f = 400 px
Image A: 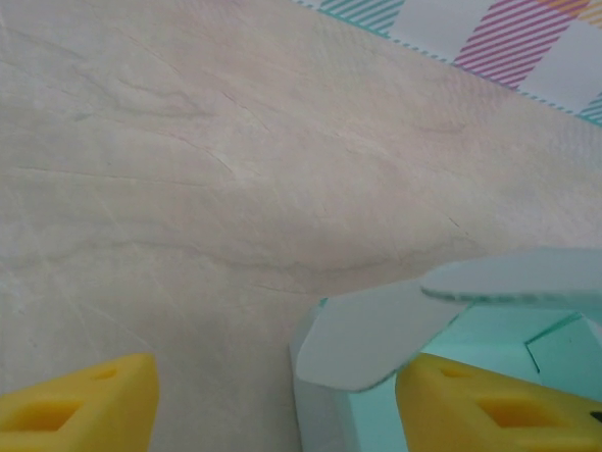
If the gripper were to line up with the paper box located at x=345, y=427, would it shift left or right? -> right
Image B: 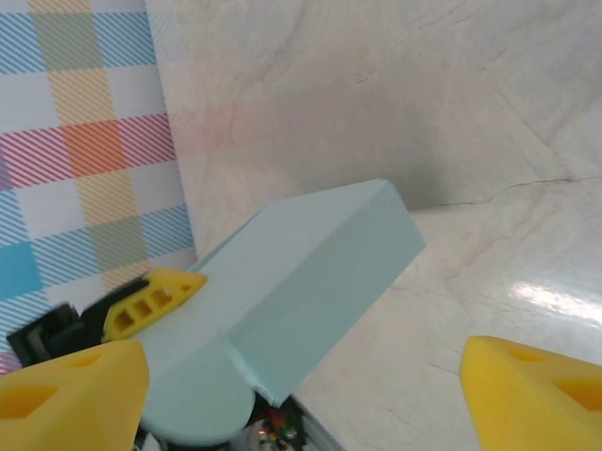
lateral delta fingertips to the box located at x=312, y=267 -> right 0.5 cm
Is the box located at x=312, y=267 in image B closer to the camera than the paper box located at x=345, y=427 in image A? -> no
